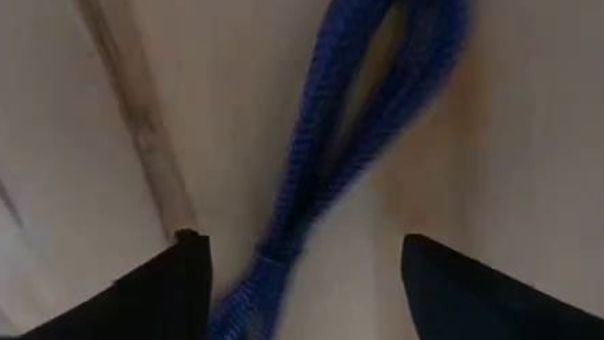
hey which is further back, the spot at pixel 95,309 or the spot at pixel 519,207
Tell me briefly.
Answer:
Farther: the spot at pixel 519,207
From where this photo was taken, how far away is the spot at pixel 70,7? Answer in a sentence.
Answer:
Its depth is about 8.0 centimetres.
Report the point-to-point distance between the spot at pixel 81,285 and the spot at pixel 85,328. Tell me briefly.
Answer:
Straight line: 6.6 centimetres.
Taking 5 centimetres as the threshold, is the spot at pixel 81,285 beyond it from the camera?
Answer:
yes
